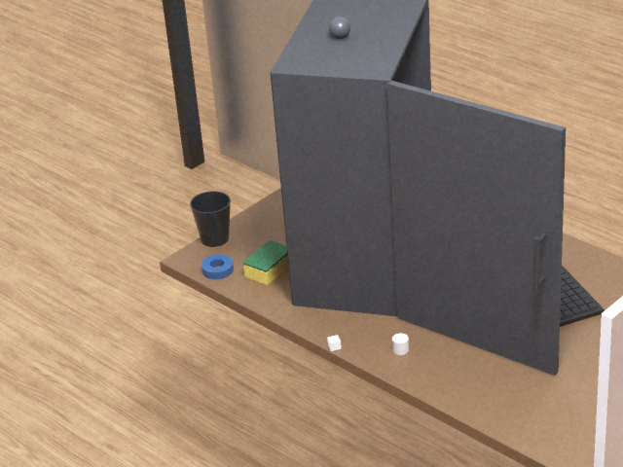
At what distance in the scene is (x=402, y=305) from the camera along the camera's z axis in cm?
304.2

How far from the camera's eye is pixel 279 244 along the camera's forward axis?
3258 millimetres

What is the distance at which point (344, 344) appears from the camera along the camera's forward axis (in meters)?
3.01

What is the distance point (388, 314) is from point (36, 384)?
1387mm

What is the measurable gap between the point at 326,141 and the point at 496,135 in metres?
0.37

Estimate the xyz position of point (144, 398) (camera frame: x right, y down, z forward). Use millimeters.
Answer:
(-451, 446, 4010)

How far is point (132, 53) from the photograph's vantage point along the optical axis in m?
5.75

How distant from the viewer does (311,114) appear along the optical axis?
285.6 cm

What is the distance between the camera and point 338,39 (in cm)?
292.8

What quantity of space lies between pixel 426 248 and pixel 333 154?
0.26m

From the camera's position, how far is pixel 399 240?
2.95 m

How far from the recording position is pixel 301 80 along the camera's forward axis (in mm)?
2819

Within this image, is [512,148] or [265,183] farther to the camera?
[265,183]

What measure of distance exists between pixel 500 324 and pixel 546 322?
0.11m

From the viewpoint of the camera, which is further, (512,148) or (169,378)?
(169,378)

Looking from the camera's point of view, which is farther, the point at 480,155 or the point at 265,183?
the point at 265,183

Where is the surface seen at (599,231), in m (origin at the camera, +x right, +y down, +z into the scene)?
(0.877, -0.007, 4.521)
